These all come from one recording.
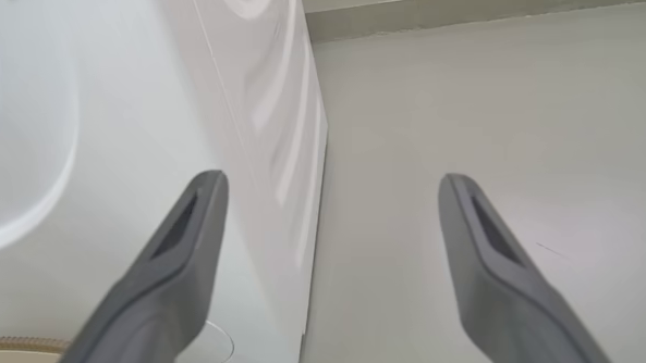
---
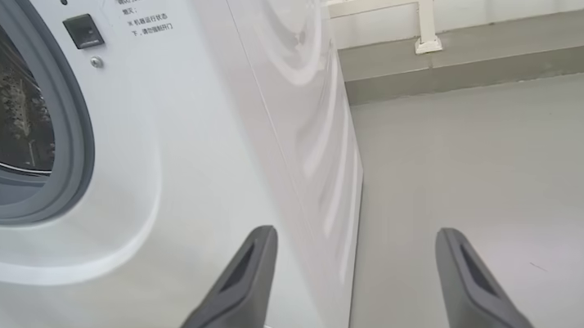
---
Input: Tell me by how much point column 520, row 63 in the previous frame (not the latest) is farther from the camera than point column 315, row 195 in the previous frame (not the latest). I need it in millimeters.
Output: I'd say 194 millimetres.
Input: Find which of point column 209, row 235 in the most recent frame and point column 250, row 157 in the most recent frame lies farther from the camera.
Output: Looks like point column 209, row 235 in the most recent frame.
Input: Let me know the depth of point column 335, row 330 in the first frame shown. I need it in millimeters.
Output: 613 millimetres.
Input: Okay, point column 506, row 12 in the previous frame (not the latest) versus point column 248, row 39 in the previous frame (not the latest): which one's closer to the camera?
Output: Point column 248, row 39 in the previous frame (not the latest) is in front.
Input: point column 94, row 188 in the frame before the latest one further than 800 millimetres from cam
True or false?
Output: False.
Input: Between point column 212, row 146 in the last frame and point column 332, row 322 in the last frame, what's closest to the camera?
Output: Looks like point column 212, row 146 in the last frame.
